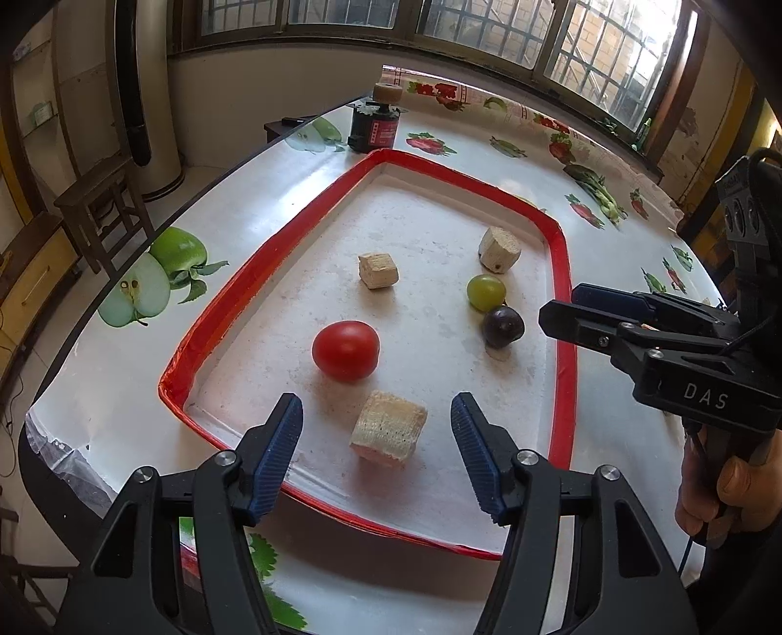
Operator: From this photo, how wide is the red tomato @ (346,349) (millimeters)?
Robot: Approx. 34 millimeters
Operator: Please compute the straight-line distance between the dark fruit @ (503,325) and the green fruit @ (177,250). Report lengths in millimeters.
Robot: Approx. 229 millimeters
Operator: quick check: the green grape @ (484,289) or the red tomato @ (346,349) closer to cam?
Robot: The red tomato
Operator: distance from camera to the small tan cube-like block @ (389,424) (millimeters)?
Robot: Approx. 123 millimeters
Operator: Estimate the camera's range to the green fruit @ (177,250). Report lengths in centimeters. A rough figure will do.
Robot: Approx. 18 centimeters
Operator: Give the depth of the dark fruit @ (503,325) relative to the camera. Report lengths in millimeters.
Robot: Approx. 175 millimeters
